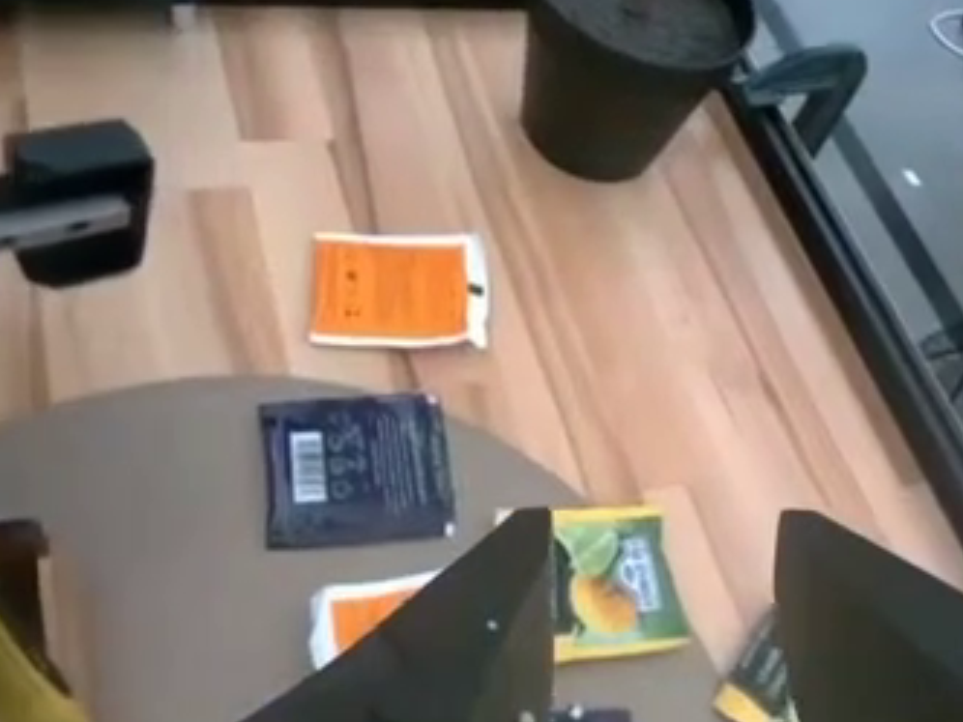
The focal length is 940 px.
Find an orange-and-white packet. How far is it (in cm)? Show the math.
Position in the image: (404, 285)
Endpoints: (315, 289), (489, 292)
Size in pixels = √((489 - 315)² + (292 - 289)²) = 174 px
Actual size ≈ 8.0 cm
Distance = focal length · actual size / size in pixels = 940 · 8.0 / 174 = 43.2 cm
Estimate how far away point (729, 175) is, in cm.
55.6
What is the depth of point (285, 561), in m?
0.362
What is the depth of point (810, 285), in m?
0.527
